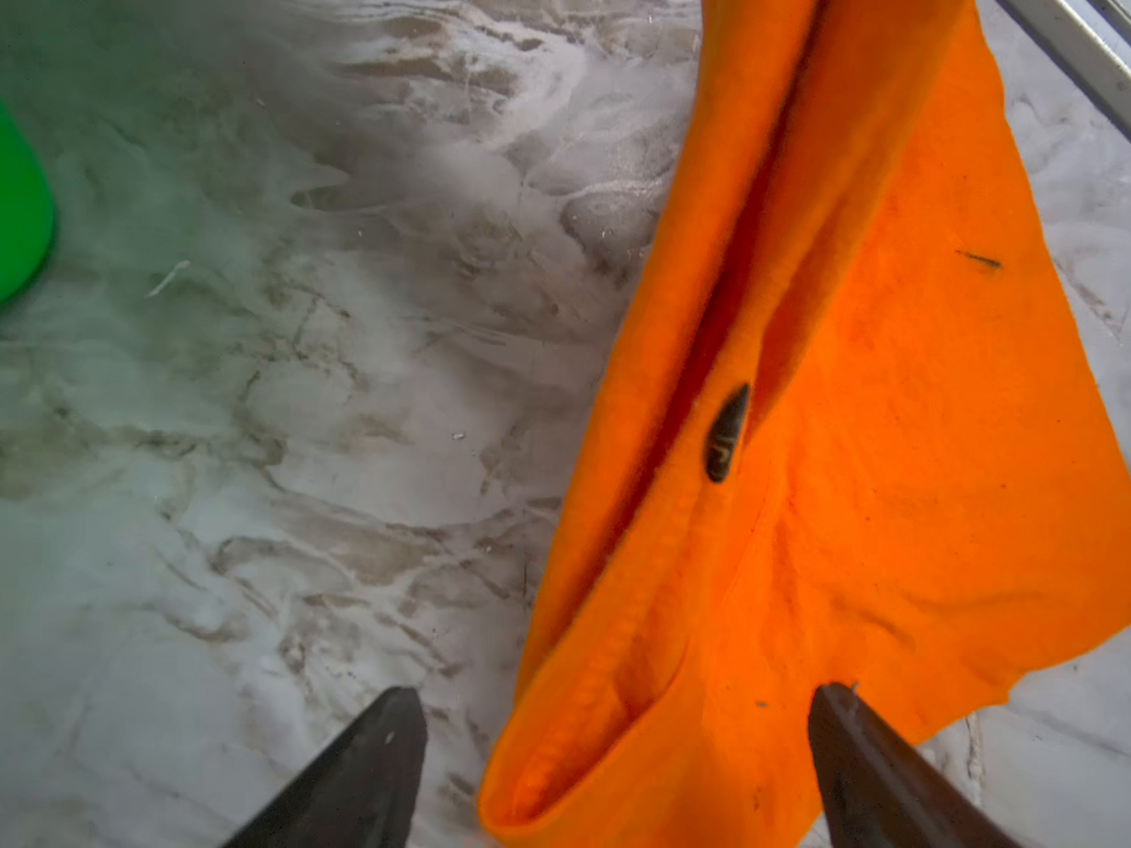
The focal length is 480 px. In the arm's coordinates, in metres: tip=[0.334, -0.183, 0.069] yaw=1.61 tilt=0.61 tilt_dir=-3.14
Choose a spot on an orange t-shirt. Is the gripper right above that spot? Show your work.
Orange t-shirt: at (886, 528)
Spot straight below the gripper: (619, 633)
Error right in the image ≈ 0.089 m
Error up in the image ≈ 0.030 m
Image right, in the arm's axes = (cos(yaw), sin(yaw)) = (cos(1.61), sin(1.61)) = (-0.039, 0.999)
Image up, in the arm's axes = (-sin(yaw), cos(yaw)) = (-0.999, -0.039)
Move = error right · image right + error up · image up = 0.089 · (-0.039, 0.999) + 0.030 · (-0.999, -0.039) = (-0.033, 0.088) m
Target = tip + move = (0.334, -0.183) + (-0.033, 0.088) = (0.301, -0.095) m
Length of the move = √((-0.033)² + 0.088²) = 0.094 m
Lined up (within 0.02 m)? 0.094 ≥ 0.02, so no
